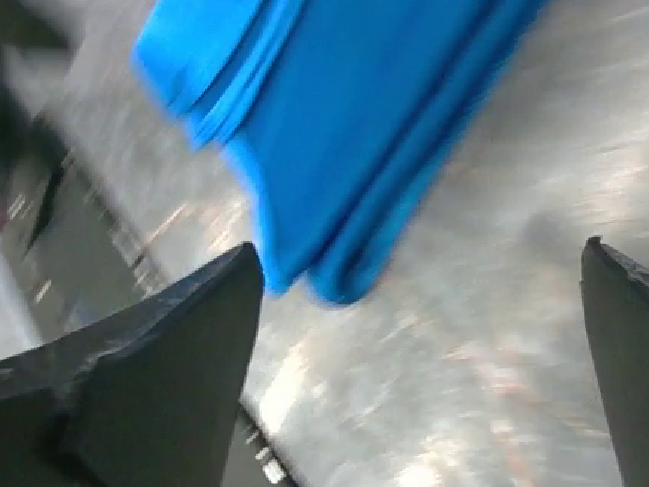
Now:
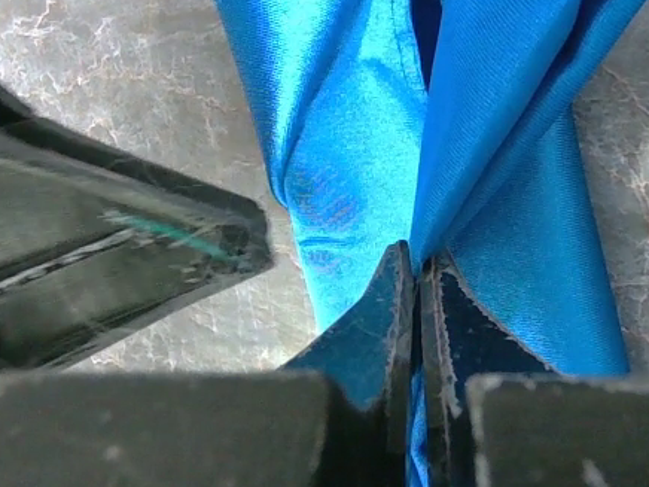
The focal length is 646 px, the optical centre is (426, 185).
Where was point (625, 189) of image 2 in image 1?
out of view
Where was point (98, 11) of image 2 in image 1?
out of view
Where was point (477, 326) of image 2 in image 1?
on the gripper
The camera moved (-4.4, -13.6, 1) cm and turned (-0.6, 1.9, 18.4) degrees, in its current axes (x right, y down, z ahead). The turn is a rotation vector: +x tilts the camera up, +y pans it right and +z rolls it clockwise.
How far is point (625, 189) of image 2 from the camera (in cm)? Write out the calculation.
In image 1: out of view, so can't triangulate
Depth by eye: about 15.8 cm
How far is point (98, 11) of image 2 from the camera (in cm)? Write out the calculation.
In image 1: out of view, so can't triangulate
Depth by eye: about 27.2 cm
